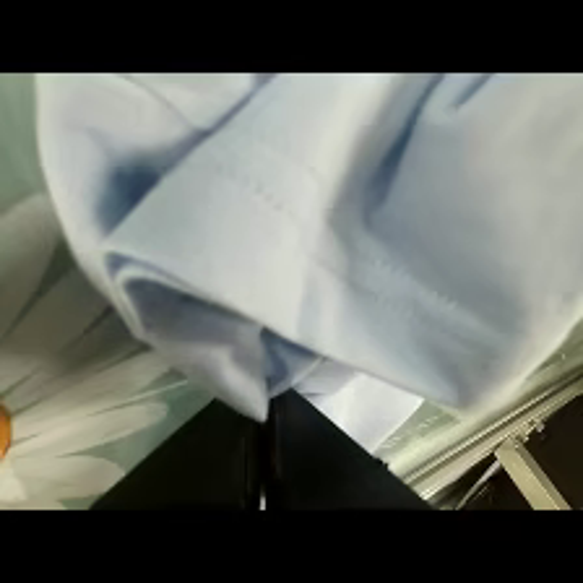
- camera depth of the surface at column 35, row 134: 9.0 cm.
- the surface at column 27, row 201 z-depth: 9.6 cm.
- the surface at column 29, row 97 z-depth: 8.6 cm.
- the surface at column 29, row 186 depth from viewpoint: 9.5 cm.
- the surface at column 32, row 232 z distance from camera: 10.0 cm.
